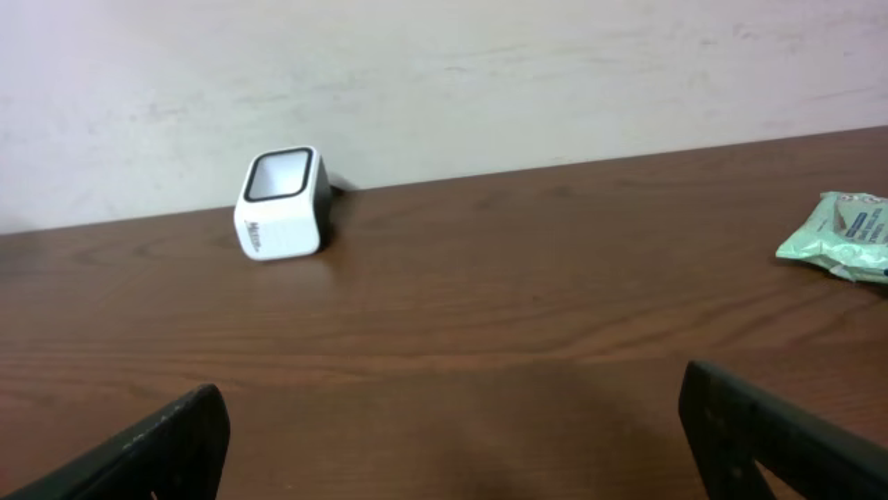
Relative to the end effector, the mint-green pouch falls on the right.
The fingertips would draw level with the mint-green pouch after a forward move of 24 cm.
